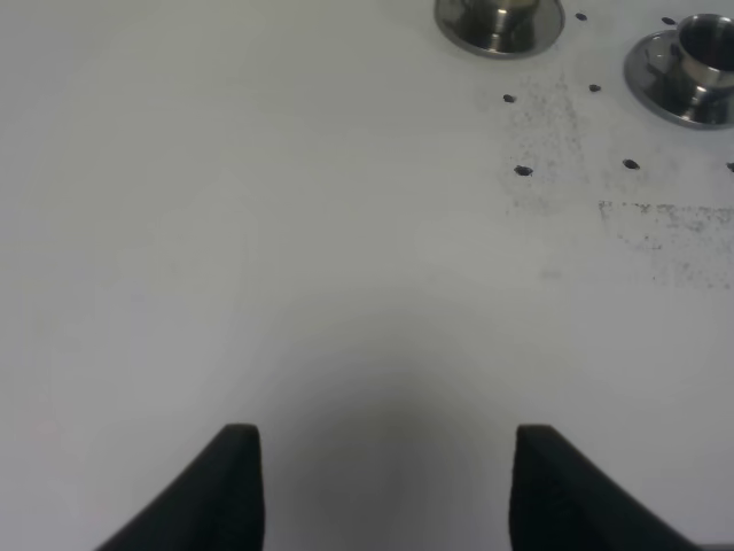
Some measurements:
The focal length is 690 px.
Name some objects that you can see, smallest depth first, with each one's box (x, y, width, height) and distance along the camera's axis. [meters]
- shiny metal cup: [665, 14, 69, 93], 0.454 m
- metal saucer: [624, 30, 110, 100], 0.484 m
- metal saucer: [435, 0, 130, 59], 0.503 m

